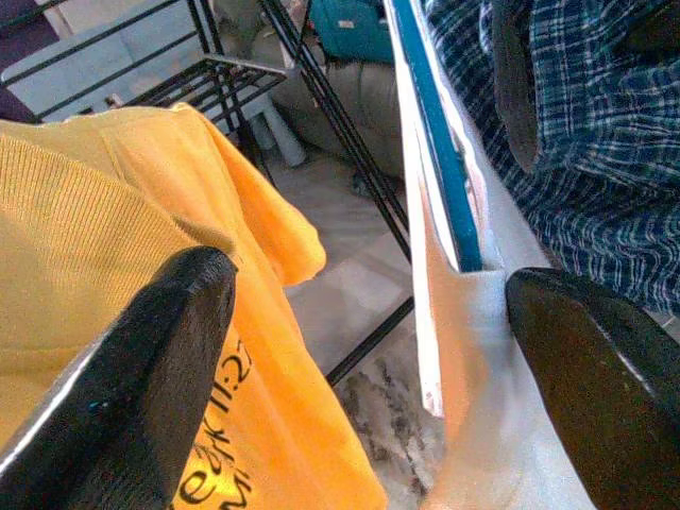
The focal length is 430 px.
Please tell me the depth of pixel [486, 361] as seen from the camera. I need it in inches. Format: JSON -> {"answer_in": 3.9}
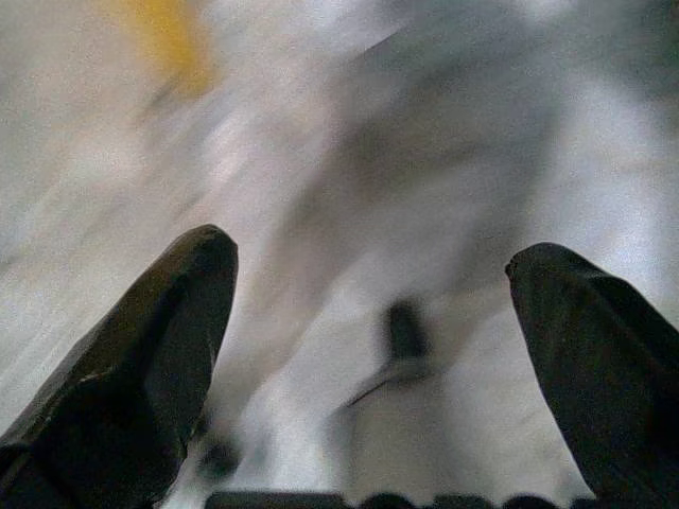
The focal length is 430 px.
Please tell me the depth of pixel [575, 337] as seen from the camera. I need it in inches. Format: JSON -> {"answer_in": 3.0}
